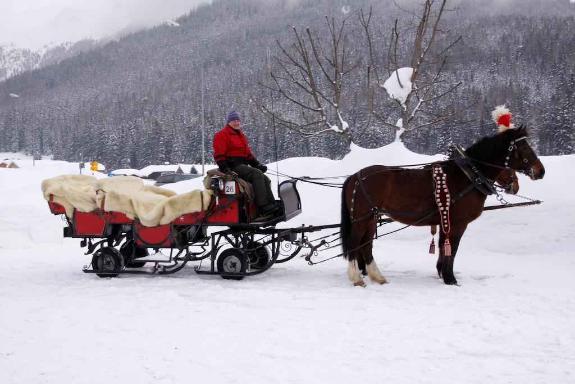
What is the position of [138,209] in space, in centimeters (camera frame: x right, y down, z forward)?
(-219, 26, 665)

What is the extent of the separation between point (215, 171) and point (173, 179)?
26.5 m

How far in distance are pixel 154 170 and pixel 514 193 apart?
61.2m

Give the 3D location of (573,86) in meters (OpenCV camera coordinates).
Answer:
(22.98, -8.45, 36.44)

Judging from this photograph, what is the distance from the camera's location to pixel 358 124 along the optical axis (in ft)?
184

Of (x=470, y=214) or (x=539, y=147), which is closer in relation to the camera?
(x=470, y=214)

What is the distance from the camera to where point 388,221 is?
6832 mm

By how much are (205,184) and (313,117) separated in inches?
1954

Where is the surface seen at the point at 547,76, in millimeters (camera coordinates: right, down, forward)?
(44268, -19621, 77188)

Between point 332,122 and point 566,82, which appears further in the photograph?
point 332,122

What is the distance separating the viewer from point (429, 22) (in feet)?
46.9

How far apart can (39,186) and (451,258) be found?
50.6ft

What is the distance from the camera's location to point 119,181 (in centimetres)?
707

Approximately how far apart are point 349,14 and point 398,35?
5.08 feet

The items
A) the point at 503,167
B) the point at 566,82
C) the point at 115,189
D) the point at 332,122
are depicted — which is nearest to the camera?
the point at 503,167

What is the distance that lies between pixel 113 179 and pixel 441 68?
368 inches

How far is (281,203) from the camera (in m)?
6.78

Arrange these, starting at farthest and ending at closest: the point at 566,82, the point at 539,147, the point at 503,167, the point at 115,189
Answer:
the point at 566,82 → the point at 539,147 → the point at 115,189 → the point at 503,167

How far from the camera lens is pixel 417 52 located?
41.8ft

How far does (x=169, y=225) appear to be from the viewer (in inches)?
265

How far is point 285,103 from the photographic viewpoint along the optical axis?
7775cm

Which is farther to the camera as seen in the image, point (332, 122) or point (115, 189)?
point (332, 122)

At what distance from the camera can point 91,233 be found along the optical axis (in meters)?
7.01
